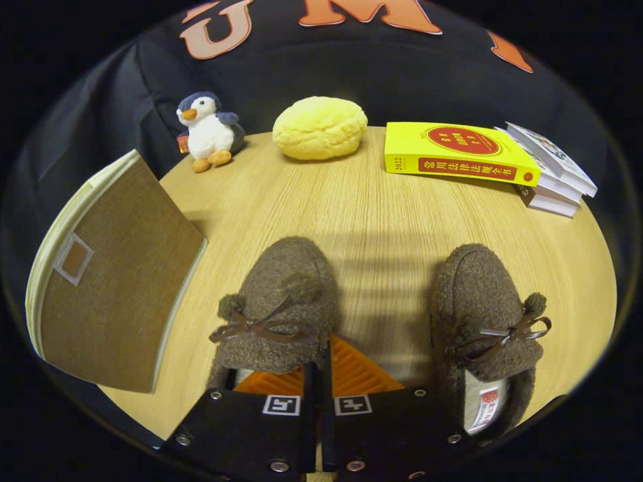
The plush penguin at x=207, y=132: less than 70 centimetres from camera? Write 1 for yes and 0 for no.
1
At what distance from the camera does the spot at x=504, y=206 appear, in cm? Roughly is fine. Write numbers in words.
Twenty-four centimetres.
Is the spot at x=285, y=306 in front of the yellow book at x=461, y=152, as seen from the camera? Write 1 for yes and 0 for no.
1
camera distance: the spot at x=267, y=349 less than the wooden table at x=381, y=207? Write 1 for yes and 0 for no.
1
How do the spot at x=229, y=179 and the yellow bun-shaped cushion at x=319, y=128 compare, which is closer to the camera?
The yellow bun-shaped cushion at x=319, y=128.
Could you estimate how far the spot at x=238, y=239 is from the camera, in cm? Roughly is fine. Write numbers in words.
Twenty-eight centimetres.
